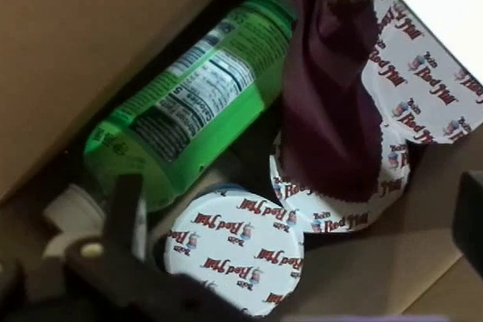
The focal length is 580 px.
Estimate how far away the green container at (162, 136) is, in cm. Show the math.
True span ≈ 5.9 cm
Edges: (169, 67), (233, 141)
Apparent span = √((233 - 169)² + (141 - 67)²) = 98 px
Distance = focal length · true span / apparent span = 580 · 5.9 / 98 = 34.9 cm
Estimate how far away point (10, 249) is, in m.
0.296
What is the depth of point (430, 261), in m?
0.324
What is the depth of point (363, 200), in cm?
39.9
